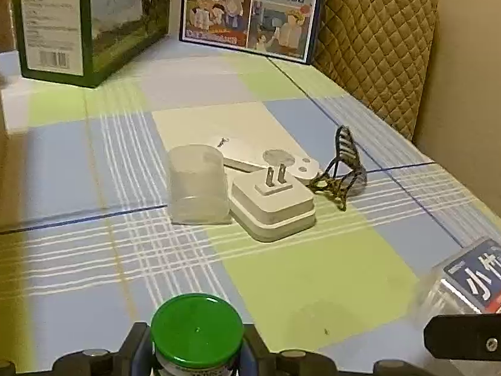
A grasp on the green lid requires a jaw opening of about three centimetres.
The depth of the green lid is fourteen centimetres.
